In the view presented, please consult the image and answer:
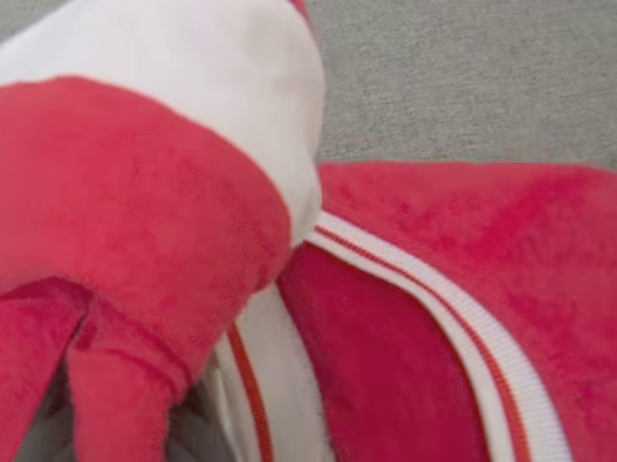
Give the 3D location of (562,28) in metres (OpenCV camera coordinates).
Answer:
(0.086, -0.071, 0.236)

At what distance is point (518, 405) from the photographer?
13.8 centimetres

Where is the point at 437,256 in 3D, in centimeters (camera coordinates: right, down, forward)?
(3.0, 0.7, 15.7)

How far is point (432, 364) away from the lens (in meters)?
0.144

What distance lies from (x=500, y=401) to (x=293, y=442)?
4.5 centimetres

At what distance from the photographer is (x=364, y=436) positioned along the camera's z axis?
5.51 inches

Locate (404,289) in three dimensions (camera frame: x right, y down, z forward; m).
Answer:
(0.021, 0.014, 0.148)

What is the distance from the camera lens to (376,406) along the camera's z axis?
0.142 metres

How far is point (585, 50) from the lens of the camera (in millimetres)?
231

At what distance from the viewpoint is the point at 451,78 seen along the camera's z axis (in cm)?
22.2

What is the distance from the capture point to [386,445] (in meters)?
0.139

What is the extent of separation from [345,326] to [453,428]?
0.031 meters

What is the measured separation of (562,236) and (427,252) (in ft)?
0.103

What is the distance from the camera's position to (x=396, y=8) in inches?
9.43

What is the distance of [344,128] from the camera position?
0.209m

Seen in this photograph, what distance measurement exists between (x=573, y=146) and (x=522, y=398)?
101 millimetres
